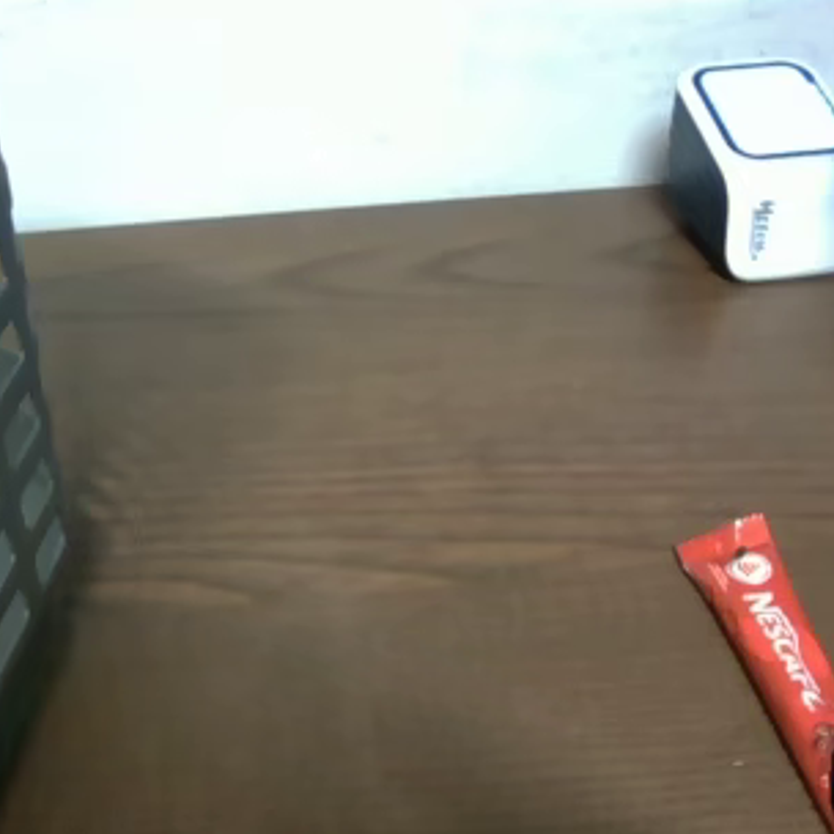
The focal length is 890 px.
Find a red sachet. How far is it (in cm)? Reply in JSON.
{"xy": [731, 561], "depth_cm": 31.3}
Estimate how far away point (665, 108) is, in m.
0.57
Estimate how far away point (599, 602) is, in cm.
31.7
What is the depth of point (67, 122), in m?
0.55
